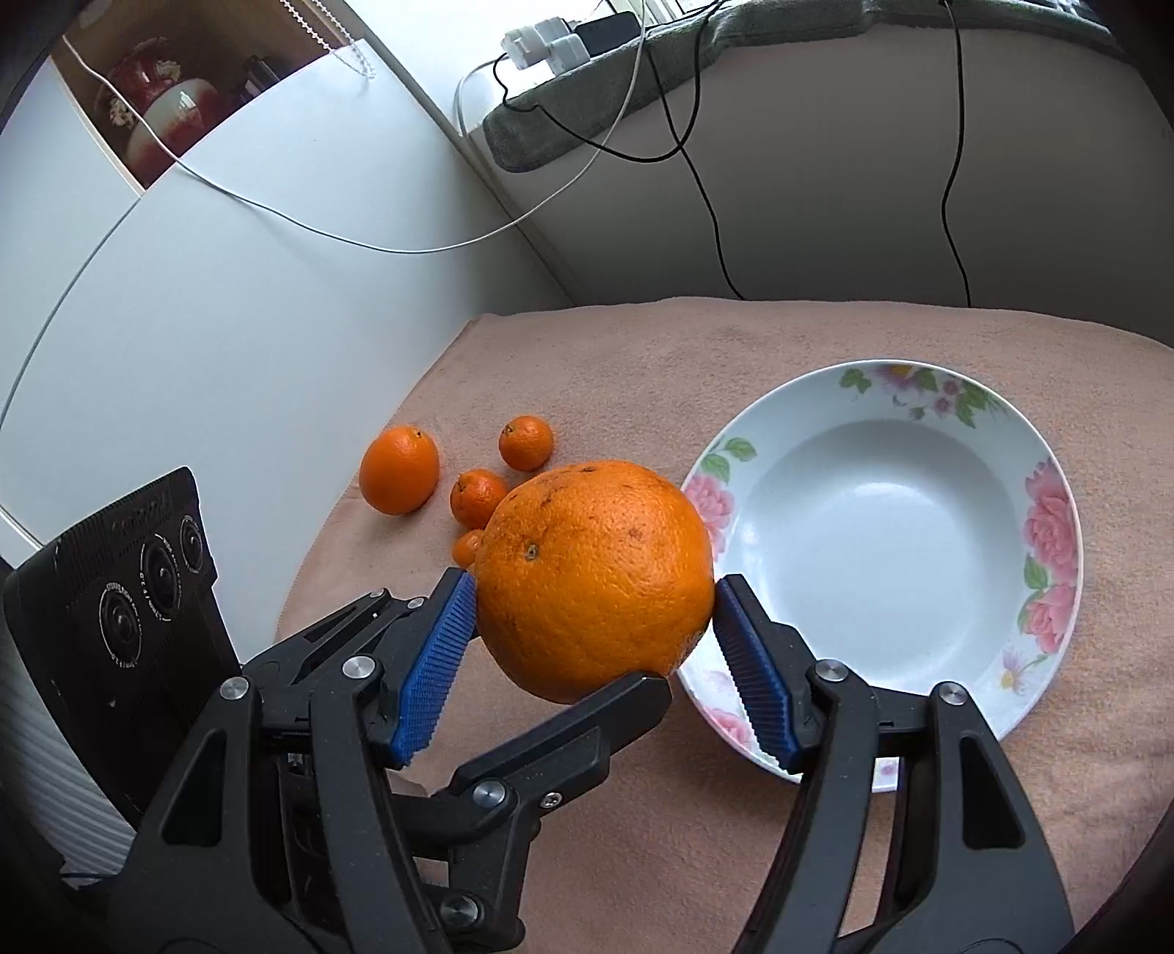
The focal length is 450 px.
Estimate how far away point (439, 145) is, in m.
0.422
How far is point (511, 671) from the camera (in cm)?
11.1
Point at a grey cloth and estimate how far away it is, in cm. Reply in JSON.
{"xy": [585, 97], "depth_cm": 32.2}
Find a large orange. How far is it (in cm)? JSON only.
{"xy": [593, 571], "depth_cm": 10.2}
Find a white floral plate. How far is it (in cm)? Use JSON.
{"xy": [894, 514], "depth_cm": 16.4}
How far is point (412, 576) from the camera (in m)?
0.308
